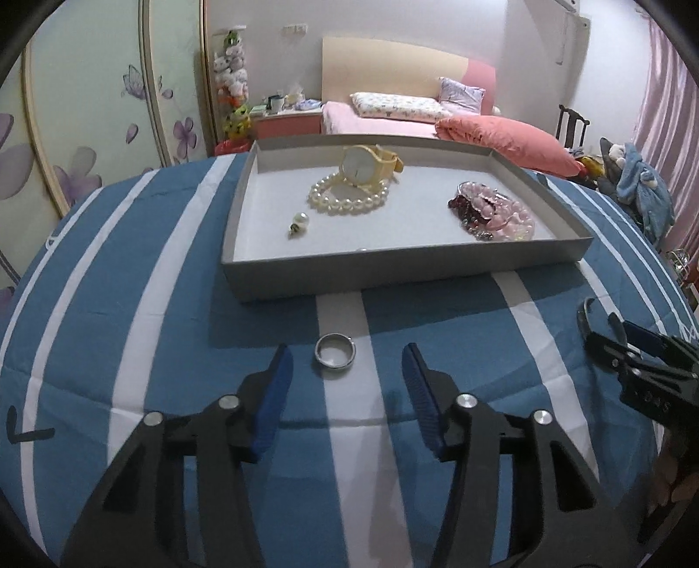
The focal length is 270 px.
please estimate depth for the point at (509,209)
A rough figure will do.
roughly 0.24 meters
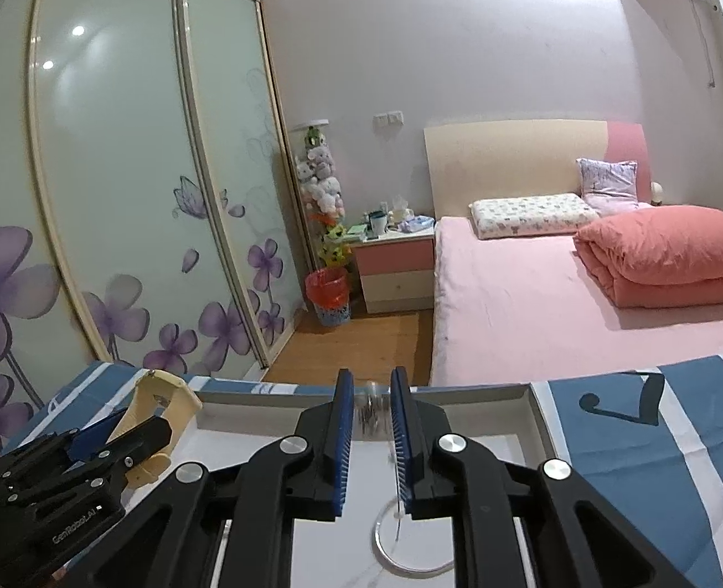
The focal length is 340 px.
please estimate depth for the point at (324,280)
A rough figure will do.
roughly 2.03 meters
